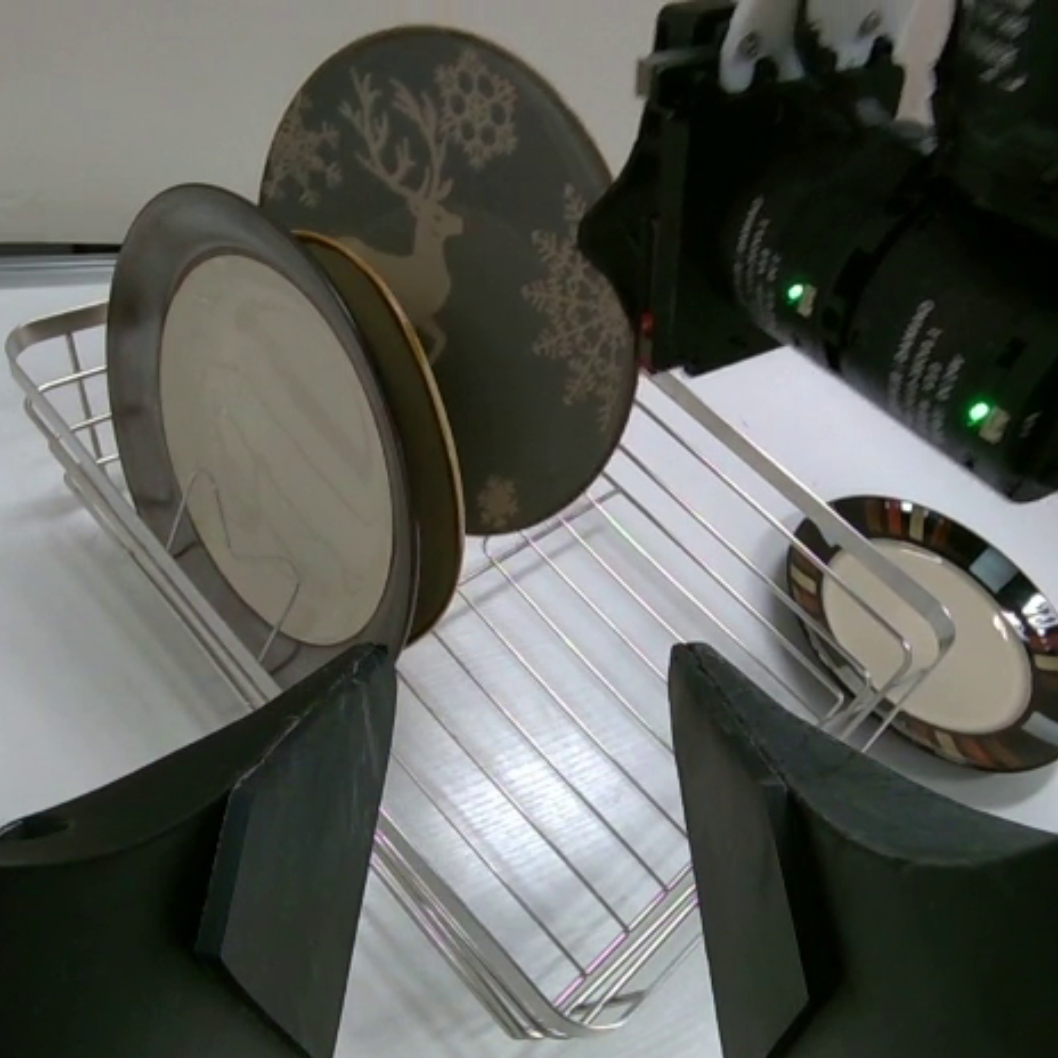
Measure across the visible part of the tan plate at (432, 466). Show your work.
True span ≈ 14.1 cm
Edge pixels: (349, 252), (450, 598)
Apparent span = √((450 − 349)² + (598 − 252)²) = 360 px
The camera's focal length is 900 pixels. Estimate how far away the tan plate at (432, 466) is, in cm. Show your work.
Depth = focal length × true span ÷ apparent span = 900 × 14.1 ÷ 360 = 35.2 cm
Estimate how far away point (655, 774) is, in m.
0.481
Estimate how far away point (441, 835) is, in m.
0.425
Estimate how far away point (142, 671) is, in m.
0.434
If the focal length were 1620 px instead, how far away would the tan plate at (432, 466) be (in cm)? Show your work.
Depth = focal length × true span ÷ apparent span = 1620 × 14.1 ÷ 360 = 63.5 cm
